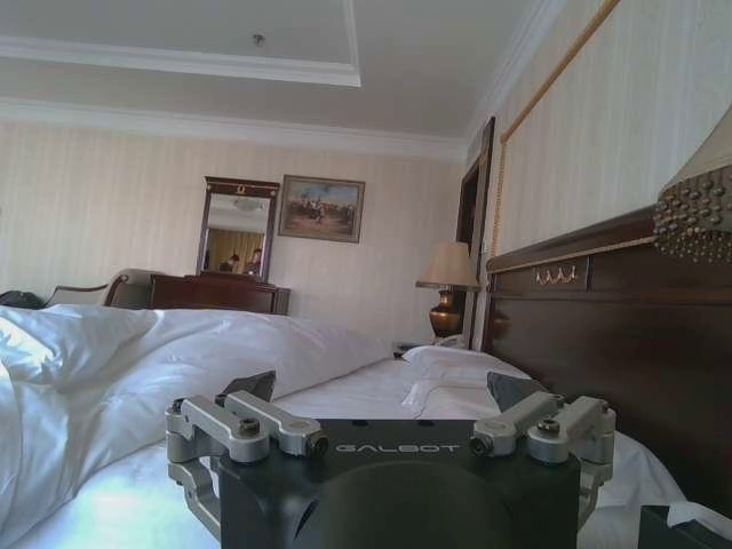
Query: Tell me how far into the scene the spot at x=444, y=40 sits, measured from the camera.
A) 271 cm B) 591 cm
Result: A
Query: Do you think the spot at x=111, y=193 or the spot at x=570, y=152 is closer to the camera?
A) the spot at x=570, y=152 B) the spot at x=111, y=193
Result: A
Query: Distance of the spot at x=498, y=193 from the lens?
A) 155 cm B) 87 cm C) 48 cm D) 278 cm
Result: D
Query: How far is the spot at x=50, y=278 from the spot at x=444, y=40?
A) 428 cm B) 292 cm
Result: A
